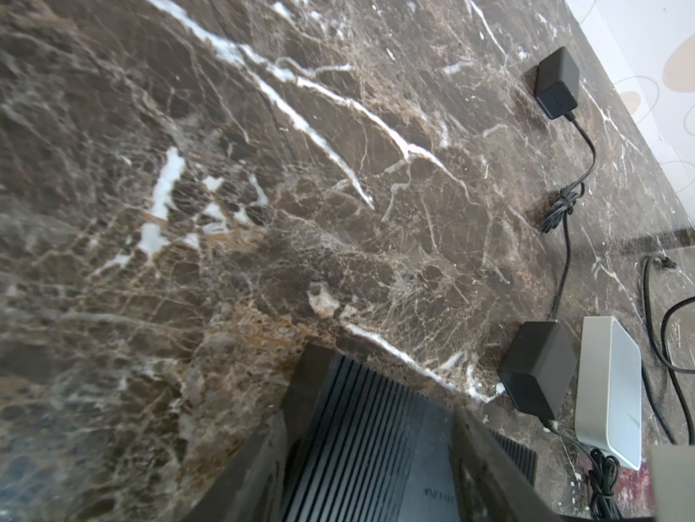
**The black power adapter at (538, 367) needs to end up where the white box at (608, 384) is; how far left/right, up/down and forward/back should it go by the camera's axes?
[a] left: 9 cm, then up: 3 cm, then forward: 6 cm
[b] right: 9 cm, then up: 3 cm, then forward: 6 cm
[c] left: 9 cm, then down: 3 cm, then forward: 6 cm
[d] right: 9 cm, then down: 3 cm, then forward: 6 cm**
[d]

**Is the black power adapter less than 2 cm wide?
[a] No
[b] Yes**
[a]

